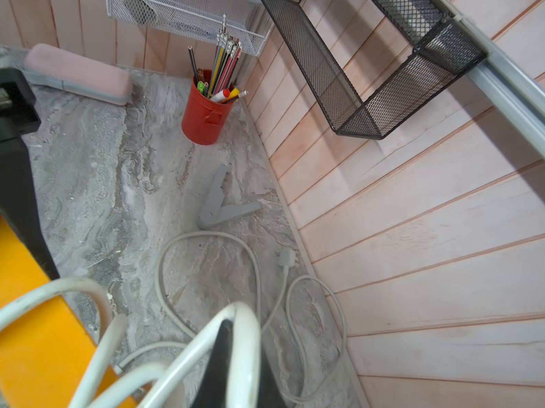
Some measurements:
| point (461, 161) distance from lens (cm) | 34.9 |
| point (21, 363) depth estimate (cm) | 8.5 |
| point (365, 72) z-depth (cm) | 42.5 |
| distance from camera to point (486, 148) (cm) | 33.0 |
| range point (21, 363) to point (461, 161) (cm) | 46.1 |
